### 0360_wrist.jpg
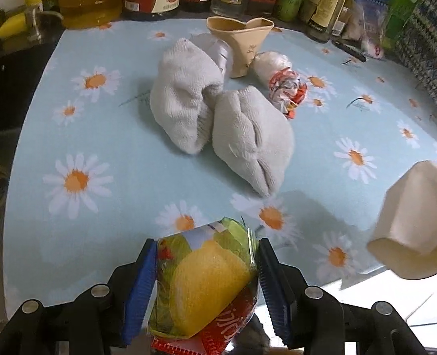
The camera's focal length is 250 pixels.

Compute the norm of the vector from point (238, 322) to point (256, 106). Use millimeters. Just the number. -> 155
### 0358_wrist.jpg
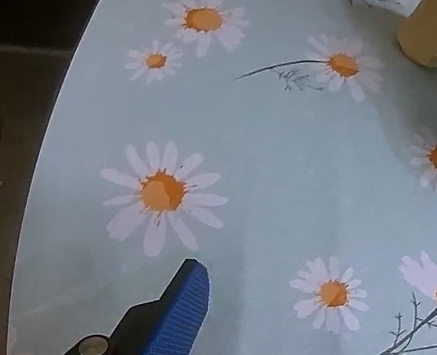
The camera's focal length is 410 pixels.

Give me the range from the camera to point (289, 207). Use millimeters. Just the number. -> 224
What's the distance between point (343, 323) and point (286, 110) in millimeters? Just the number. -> 133
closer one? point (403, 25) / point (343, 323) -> point (343, 323)
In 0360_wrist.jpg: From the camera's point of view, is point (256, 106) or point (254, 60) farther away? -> point (254, 60)
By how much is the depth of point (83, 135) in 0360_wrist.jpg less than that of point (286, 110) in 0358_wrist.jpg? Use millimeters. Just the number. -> 39
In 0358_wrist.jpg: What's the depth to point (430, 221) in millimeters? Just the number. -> 228
